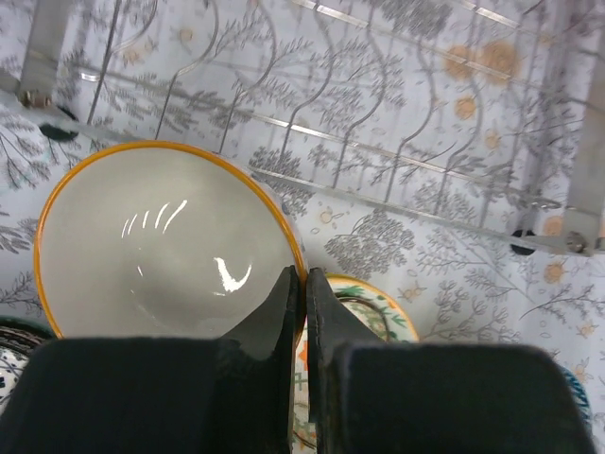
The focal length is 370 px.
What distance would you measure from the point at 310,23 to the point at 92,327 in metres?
0.259

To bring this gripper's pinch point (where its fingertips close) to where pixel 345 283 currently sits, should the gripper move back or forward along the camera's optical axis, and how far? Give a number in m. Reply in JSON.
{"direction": "forward", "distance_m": 0.075}

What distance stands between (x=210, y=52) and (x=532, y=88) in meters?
0.280

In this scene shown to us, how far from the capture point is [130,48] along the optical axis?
0.259 m

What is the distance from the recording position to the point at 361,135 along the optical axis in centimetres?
29.6

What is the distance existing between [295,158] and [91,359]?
261 millimetres

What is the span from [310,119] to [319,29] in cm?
7.1

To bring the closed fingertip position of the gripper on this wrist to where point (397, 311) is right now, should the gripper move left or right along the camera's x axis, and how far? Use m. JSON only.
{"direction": "right", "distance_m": 0.058}

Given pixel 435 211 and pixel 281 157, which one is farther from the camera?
pixel 435 211

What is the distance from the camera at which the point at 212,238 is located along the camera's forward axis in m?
0.162

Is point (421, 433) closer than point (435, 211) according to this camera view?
Yes

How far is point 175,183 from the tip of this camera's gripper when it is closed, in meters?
0.065

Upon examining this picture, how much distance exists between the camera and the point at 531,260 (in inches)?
13.11

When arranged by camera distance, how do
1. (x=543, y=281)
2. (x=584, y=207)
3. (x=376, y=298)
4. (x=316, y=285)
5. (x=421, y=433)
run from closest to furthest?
1. (x=421, y=433)
2. (x=316, y=285)
3. (x=376, y=298)
4. (x=584, y=207)
5. (x=543, y=281)

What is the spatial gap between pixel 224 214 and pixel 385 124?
0.632 ft

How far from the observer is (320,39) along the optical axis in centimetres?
28.8

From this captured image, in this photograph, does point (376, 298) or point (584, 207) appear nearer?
point (376, 298)

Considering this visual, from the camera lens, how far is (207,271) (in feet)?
0.548

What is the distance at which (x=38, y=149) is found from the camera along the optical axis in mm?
248

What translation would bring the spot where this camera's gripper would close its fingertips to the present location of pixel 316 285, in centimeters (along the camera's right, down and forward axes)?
(0.4, -0.1, -2.8)

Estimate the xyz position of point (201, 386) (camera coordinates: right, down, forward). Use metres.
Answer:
(-0.009, 0.013, 0.032)

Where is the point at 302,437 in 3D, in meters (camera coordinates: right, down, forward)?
(-0.002, 0.132, 0.236)

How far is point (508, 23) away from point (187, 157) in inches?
12.94

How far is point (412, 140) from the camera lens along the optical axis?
1.001 ft

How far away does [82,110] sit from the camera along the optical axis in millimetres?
254

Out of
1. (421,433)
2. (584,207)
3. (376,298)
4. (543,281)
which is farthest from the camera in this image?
(543,281)

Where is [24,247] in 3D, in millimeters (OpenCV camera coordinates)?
(-191, 11, 248)
